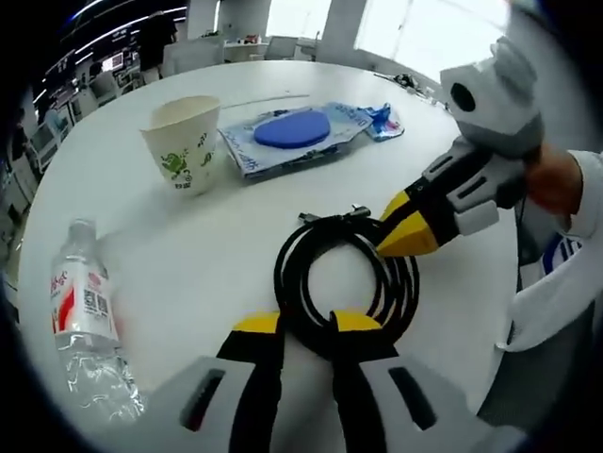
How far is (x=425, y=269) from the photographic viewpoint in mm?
165

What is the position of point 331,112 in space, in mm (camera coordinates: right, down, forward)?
(36, -173, 272)

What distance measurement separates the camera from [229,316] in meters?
0.116

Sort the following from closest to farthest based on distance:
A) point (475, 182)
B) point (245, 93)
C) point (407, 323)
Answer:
point (475, 182)
point (407, 323)
point (245, 93)

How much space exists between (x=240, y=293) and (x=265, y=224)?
6.3 centimetres

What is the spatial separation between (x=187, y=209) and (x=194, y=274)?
2.58 inches

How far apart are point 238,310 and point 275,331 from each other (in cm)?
4.9

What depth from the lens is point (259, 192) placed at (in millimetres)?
185

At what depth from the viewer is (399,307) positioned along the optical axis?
13.2 cm

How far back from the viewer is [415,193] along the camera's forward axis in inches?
5.69

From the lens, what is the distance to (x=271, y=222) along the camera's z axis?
6.58 inches

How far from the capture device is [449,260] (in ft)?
0.580

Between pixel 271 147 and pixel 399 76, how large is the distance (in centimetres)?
157.1

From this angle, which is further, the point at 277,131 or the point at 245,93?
the point at 245,93

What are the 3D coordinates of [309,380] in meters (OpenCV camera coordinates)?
(0.001, 0.100, 0.099)

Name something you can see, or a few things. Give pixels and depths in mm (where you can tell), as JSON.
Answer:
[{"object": "water bottle", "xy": [85, 321]}, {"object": "small blue packet", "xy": [380, 121], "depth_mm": 339}, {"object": "white table", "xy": [188, 236], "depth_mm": 144}, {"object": "flat blue-and-white pack", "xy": [292, 132], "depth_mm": 231}, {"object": "coiled black cable", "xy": [344, 283]}, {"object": "paper cup", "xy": [179, 142], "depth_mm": 116}]

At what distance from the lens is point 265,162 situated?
0.639 ft
